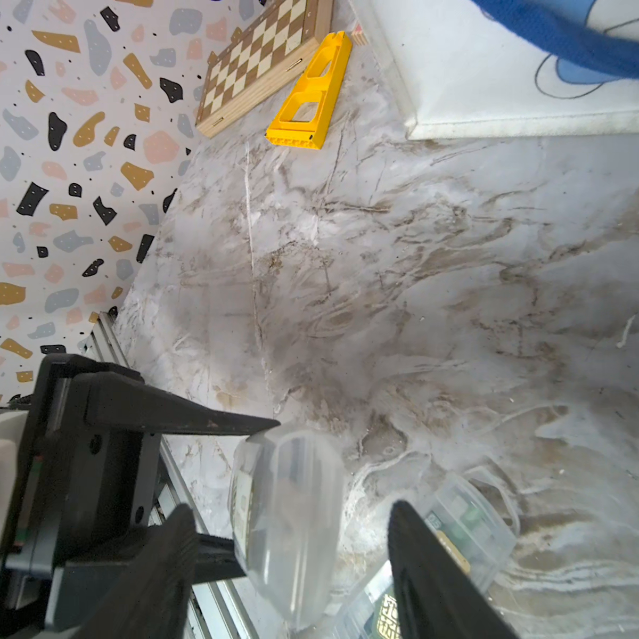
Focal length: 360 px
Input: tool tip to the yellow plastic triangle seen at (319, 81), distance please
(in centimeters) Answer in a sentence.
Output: The yellow plastic triangle seen at (319, 81) is 43.4cm away.
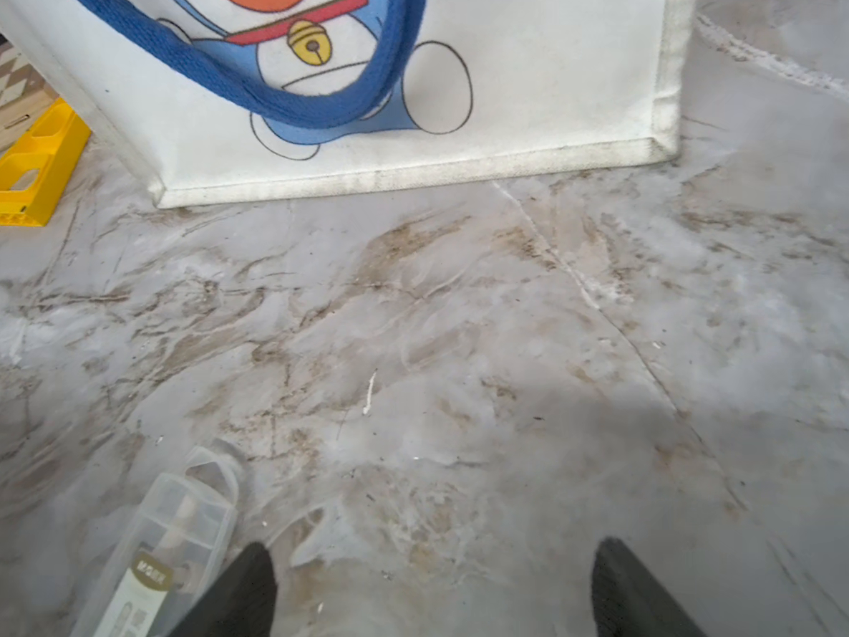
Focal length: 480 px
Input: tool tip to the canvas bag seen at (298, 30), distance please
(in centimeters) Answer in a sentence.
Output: The canvas bag seen at (298, 30) is 19.6cm away.
